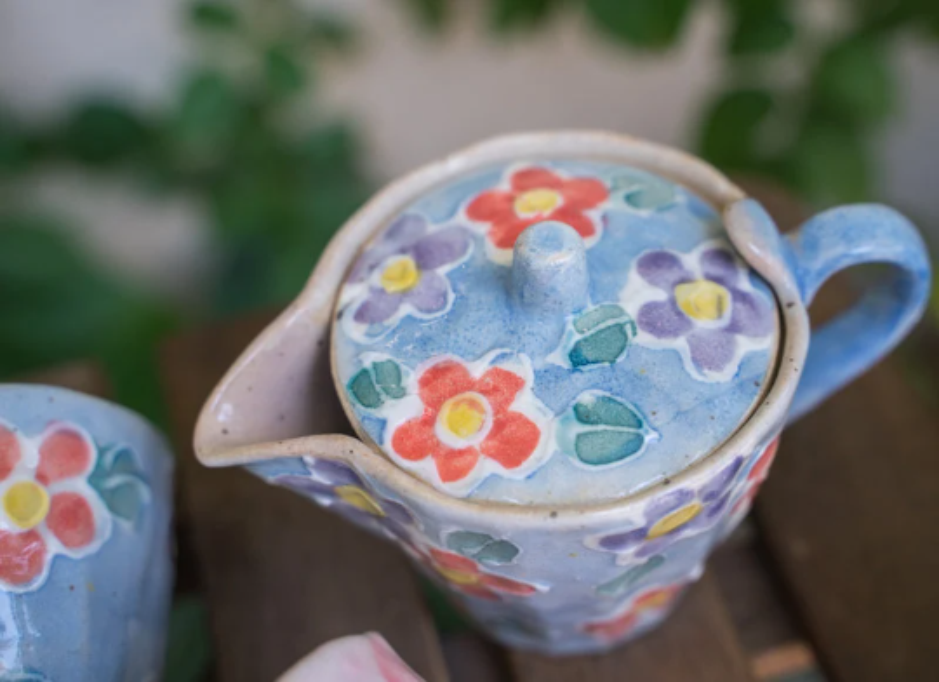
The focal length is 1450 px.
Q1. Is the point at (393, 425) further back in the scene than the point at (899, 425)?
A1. Nope.

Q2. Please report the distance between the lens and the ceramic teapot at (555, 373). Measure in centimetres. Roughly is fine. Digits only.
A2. 30

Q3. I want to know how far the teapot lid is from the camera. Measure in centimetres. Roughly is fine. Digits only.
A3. 30

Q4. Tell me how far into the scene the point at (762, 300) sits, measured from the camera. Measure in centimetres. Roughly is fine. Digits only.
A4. 31

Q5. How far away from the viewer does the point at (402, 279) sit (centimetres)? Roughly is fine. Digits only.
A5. 32

